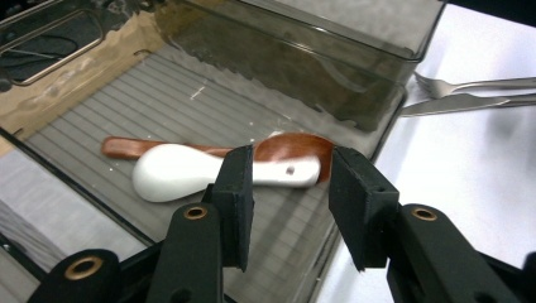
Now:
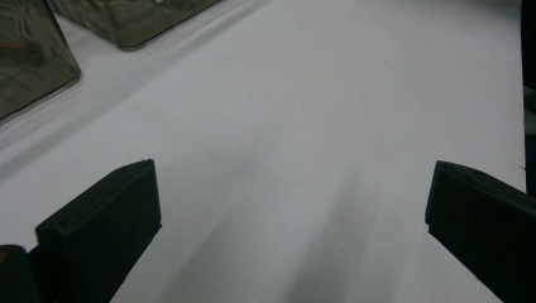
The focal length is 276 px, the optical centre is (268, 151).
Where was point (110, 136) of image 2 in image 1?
out of view
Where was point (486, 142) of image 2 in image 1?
out of view
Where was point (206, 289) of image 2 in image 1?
out of view
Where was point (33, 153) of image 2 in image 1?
out of view
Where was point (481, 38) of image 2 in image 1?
out of view
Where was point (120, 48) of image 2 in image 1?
out of view
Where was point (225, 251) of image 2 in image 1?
out of view
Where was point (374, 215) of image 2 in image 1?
out of view
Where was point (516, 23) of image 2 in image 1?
out of view
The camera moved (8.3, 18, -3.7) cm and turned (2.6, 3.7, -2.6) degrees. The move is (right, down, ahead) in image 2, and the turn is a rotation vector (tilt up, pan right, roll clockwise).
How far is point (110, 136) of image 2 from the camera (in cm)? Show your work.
In image 1: out of view, so can't triangulate
Depth ≈ 14.9 cm
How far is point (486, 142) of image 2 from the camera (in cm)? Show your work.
In image 1: out of view, so can't triangulate
Depth ≈ 18.5 cm
